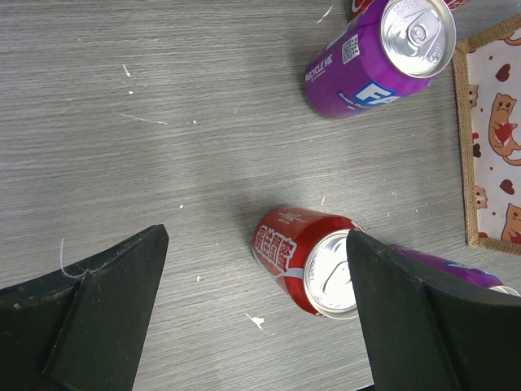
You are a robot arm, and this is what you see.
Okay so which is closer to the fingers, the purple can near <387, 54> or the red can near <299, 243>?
the red can
